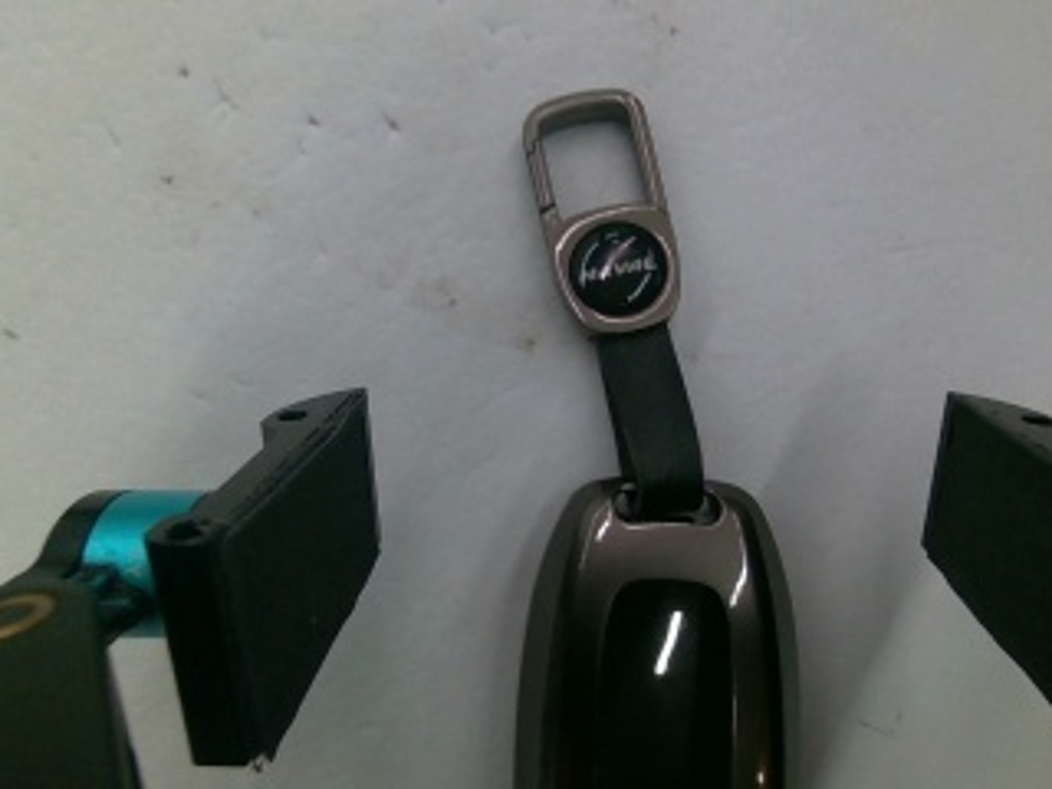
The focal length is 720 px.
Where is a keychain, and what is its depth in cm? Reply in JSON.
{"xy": [655, 682], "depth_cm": 8.7}
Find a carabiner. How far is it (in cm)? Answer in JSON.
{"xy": [613, 248], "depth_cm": 11.7}
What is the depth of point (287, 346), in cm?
12.3
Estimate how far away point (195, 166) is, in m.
0.126
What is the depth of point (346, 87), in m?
0.127
